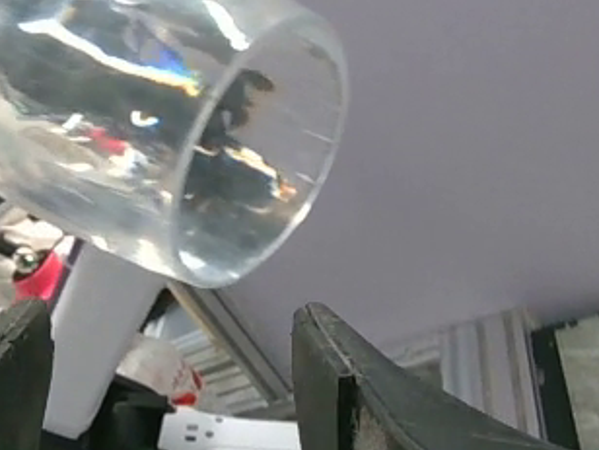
If you stretched a string from the point at (2, 299) straight to the point at (316, 230), how long would it be? Round it. Tell me briefly. Straight-line distance, the point at (2, 299) to the point at (316, 230): 39in.
From the camera's point of view, is the point at (547, 386) more than 18in away? Yes
What is the true 3D distance from the point at (547, 386) to the point at (561, 314)? Round it. Answer in a sentence. Between the point at (547, 386) and the point at (561, 314), the distance is 4in.
